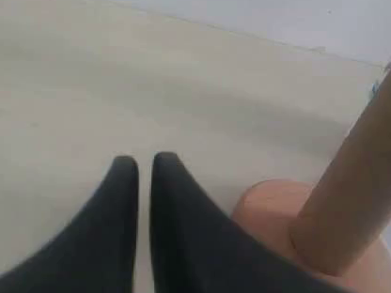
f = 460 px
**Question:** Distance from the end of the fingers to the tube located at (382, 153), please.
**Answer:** 195mm

